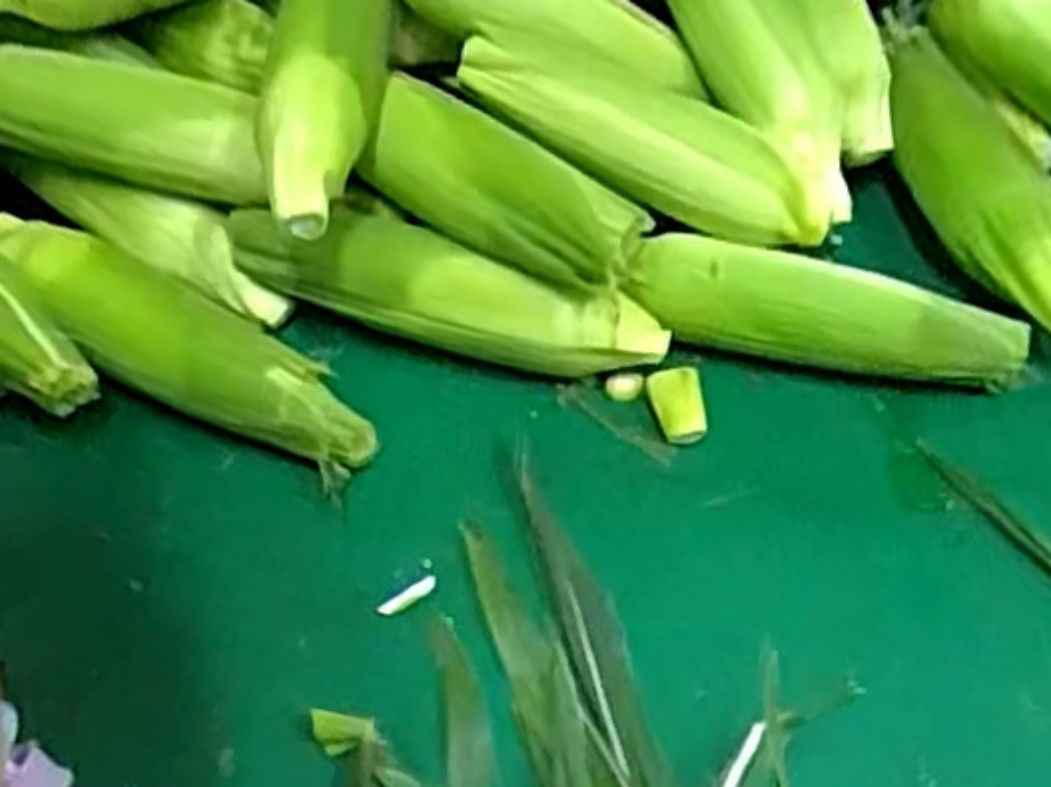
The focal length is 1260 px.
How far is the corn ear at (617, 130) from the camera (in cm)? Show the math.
Opposite edges: (461, 51), (824, 235)
Actual size ≈ 20.4 cm
Size in the image = √((824 - 461)² + (235 - 51)²) = 407 px
Depth = focal length × actual size / size in the image = 1260 × 20.4 / 407 = 63.2 cm
